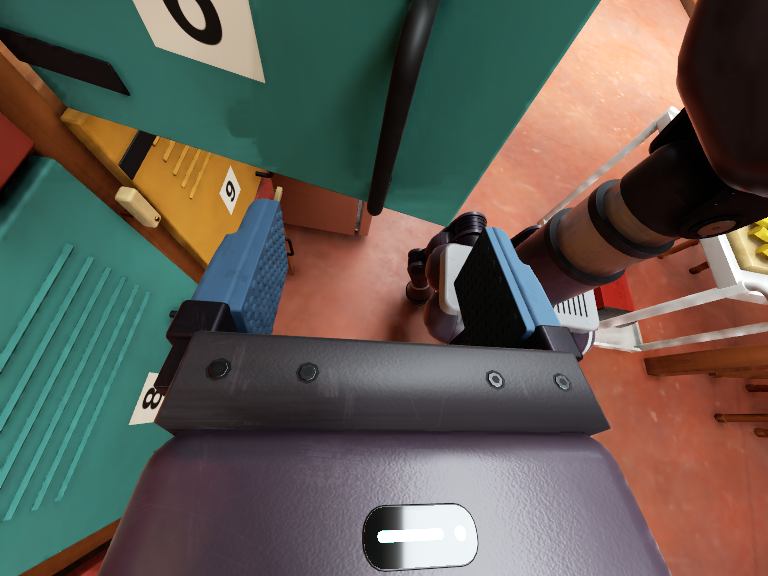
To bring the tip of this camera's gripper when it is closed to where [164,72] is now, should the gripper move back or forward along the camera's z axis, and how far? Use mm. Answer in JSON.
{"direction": "forward", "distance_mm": 37}

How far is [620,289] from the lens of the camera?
1.168m

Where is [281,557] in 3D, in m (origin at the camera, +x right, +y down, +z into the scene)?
(-0.015, 0.040, 0.042)

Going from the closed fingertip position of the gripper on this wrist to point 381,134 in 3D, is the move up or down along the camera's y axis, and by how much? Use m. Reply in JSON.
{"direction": "up", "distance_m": 0.050}

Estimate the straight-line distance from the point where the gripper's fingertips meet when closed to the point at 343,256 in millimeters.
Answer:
1238

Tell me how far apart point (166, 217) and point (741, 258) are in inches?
49.19

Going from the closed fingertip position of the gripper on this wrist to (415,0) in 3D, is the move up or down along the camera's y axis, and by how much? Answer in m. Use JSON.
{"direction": "up", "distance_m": 0.078}

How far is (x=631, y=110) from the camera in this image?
2214mm

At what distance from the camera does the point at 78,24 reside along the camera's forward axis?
0.154m

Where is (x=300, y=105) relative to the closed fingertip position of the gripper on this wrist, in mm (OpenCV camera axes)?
(-46, -87, 35)

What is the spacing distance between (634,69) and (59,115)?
3703mm

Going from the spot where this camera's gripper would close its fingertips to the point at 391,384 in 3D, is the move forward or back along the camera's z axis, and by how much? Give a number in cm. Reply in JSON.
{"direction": "back", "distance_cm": 6.7}

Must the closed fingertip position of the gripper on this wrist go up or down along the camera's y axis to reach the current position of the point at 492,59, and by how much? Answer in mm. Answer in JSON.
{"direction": "up", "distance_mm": 81}

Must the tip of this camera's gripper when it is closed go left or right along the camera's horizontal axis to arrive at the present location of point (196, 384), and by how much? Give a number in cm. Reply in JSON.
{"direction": "left", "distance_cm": 3.5}

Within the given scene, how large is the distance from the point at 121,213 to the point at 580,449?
0.411m

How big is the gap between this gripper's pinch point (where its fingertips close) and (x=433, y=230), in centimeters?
141.1

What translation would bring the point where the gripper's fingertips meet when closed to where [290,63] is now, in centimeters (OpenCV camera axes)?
(-4.6, -9.6, 1.5)

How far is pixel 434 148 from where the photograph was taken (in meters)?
0.170

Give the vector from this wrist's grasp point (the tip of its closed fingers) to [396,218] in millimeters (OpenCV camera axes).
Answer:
(66, -340, 1346)

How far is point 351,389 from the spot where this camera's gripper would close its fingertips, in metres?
0.080
